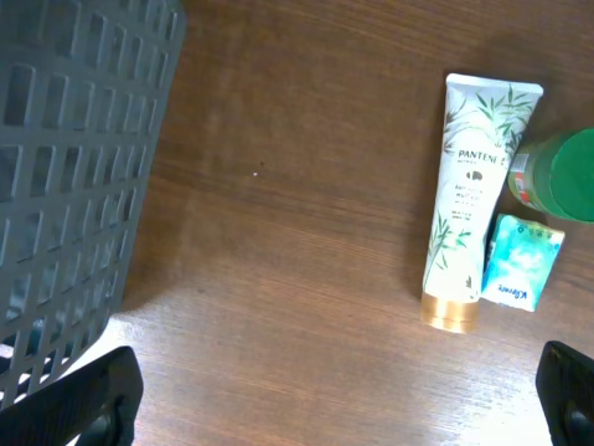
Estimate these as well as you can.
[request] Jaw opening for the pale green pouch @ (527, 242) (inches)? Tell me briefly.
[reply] For the pale green pouch @ (527, 242), the width is 2.0 in.
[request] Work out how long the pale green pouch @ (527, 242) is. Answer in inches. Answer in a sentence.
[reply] Based on the photo, the length of the pale green pouch @ (527, 242) is estimated at 2.9 in.
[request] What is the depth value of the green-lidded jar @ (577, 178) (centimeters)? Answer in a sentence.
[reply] The distance between the lens and the green-lidded jar @ (577, 178) is 27.4 cm.
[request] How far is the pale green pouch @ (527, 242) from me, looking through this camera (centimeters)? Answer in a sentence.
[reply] The pale green pouch @ (527, 242) appears at a camera distance of 33.5 cm.
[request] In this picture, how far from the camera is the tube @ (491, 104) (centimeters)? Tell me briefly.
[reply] The tube @ (491, 104) sits 32.6 cm from the camera.
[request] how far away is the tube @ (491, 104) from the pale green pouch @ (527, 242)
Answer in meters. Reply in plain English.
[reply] Straight-line distance, the pale green pouch @ (527, 242) to the tube @ (491, 104): 0.117 m.
